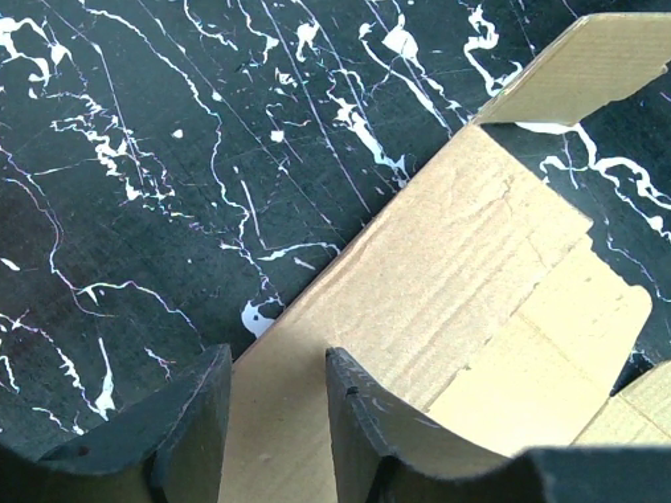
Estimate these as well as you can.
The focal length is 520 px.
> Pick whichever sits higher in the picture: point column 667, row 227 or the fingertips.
point column 667, row 227
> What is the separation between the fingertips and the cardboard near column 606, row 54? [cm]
17.4 centimetres
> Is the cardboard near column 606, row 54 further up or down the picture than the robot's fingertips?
up
